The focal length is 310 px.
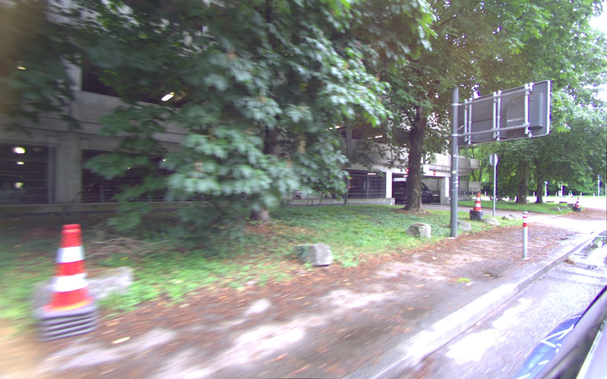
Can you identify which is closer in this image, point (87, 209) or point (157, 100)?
point (157, 100)

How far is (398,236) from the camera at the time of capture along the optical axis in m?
7.85

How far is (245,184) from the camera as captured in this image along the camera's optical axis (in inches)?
168

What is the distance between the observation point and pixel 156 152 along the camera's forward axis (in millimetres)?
6001

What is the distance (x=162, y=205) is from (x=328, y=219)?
218 inches

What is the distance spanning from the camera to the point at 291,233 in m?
7.17

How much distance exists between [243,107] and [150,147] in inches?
83.1

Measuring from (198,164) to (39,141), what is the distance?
742 centimetres

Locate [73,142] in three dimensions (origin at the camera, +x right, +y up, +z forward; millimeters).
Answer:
(-6539, 1194, 9071)

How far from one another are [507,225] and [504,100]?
5593mm

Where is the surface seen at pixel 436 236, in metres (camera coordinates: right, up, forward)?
(3.60, -1.29, 8.24)

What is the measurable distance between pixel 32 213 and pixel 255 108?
7791mm

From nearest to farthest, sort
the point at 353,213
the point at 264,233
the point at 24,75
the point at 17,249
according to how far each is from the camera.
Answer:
the point at 24,75, the point at 17,249, the point at 264,233, the point at 353,213

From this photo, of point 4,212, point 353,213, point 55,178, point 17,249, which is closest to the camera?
point 17,249

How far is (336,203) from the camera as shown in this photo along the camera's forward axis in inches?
625

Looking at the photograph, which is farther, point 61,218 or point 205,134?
point 61,218

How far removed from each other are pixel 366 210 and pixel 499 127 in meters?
6.12

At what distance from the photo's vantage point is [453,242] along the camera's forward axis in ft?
26.5

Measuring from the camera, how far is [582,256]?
7301mm

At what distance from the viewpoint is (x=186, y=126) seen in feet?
15.0

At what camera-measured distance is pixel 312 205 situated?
47.7 ft

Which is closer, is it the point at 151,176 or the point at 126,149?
the point at 126,149

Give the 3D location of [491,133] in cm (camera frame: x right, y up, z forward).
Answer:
(533, 141, 872)
